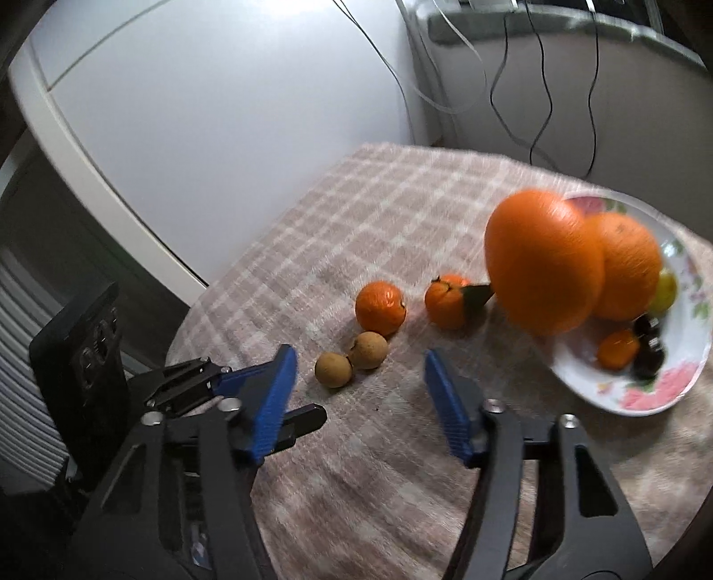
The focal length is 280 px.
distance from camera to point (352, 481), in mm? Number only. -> 142
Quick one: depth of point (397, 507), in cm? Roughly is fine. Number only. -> 12
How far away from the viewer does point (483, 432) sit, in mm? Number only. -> 65
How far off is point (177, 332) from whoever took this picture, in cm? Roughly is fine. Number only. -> 32
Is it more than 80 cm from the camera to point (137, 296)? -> no
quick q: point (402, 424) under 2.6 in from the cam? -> no
